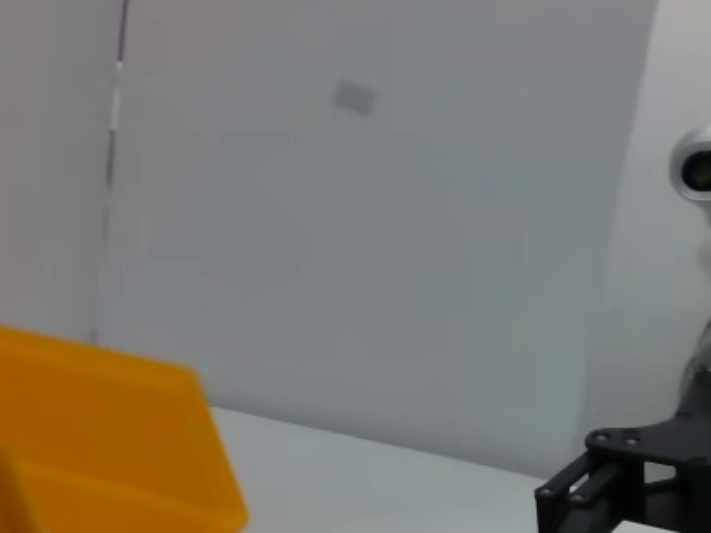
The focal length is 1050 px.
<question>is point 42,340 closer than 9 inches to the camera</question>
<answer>No.</answer>
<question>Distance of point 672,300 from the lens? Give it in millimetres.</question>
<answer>2611 millimetres.</answer>
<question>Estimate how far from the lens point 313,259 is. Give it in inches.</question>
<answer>33 inches.</answer>
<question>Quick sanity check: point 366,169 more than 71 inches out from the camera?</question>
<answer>No.</answer>
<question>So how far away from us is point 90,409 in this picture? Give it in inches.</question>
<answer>18 inches.</answer>
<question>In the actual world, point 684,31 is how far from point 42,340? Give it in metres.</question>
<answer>2.28 metres.</answer>
